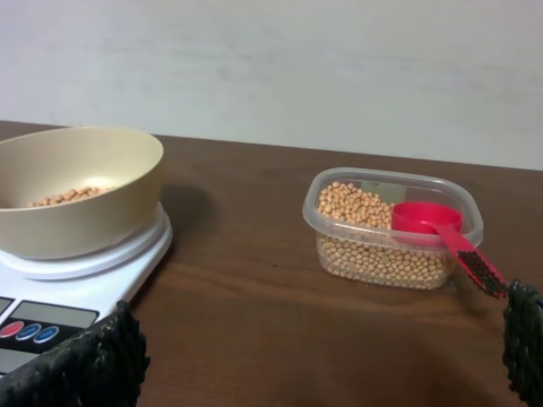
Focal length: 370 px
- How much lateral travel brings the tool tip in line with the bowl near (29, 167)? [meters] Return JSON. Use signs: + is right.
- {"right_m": -0.285}
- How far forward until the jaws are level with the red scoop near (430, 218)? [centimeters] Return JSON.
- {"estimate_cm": 24.6}
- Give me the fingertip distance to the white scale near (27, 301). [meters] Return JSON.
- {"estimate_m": 0.295}
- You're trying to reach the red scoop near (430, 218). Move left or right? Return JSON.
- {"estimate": "right"}
